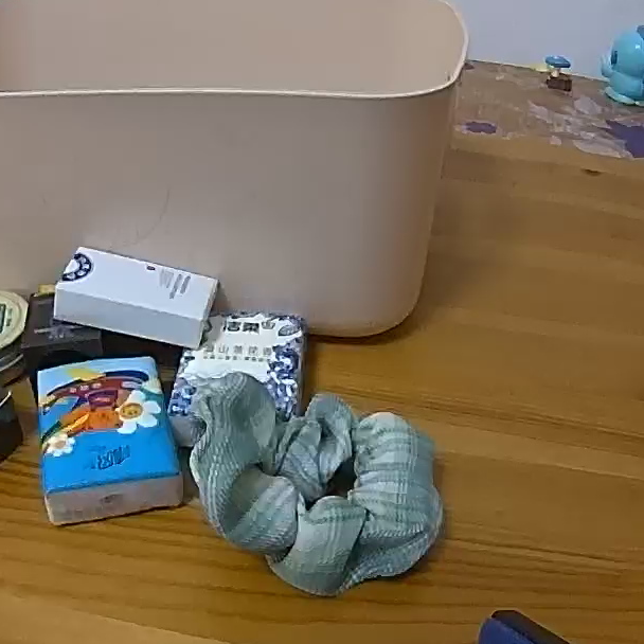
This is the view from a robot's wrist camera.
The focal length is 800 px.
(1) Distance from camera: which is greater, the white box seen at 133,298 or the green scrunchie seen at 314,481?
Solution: The white box
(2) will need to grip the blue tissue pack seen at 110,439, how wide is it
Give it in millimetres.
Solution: 47 millimetres
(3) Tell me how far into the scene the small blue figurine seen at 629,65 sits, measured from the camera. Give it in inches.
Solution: 22.1 inches
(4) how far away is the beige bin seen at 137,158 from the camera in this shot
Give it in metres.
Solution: 0.284 metres
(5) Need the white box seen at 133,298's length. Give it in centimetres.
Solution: 6.2 centimetres
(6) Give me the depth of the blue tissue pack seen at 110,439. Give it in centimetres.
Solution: 27.7 centimetres
